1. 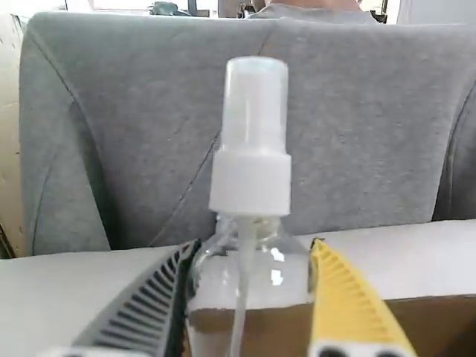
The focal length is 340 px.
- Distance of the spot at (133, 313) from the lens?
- 9 cm
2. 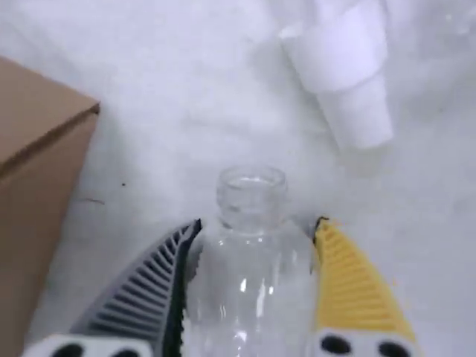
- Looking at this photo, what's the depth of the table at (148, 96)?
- 12 cm
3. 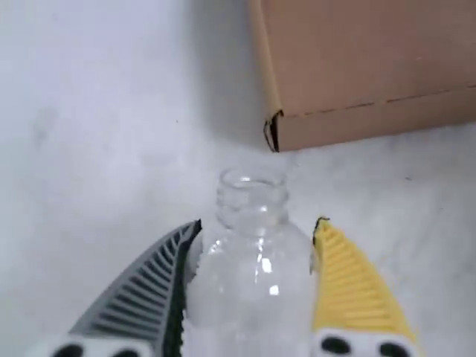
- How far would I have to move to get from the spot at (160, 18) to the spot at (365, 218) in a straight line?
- 17 cm
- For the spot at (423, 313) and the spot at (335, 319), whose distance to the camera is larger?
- The spot at (423, 313)
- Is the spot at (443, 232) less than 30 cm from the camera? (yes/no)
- Yes
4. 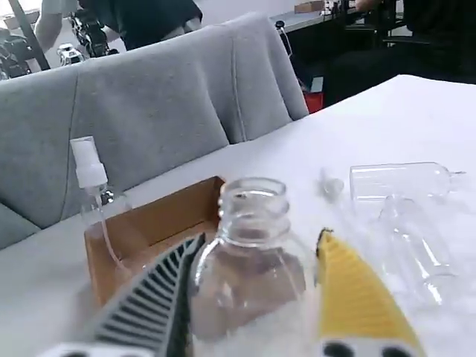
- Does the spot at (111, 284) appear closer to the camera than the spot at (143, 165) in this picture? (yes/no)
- Yes
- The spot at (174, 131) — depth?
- 51 cm
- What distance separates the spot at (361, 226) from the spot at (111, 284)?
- 23 cm
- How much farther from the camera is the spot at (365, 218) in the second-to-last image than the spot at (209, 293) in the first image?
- 7 cm
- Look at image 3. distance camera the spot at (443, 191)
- 17 cm
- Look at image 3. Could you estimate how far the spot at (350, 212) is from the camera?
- 17 cm
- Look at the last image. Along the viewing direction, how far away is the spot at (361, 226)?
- 31 cm
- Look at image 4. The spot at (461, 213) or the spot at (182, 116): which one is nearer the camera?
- The spot at (461, 213)
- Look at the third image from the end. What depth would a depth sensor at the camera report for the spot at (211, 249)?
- 11 cm
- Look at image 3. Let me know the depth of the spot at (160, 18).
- 21 cm
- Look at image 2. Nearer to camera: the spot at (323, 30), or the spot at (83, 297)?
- The spot at (323, 30)
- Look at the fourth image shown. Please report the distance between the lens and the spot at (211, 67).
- 50 cm
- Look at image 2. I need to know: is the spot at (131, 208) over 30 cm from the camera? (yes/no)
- No
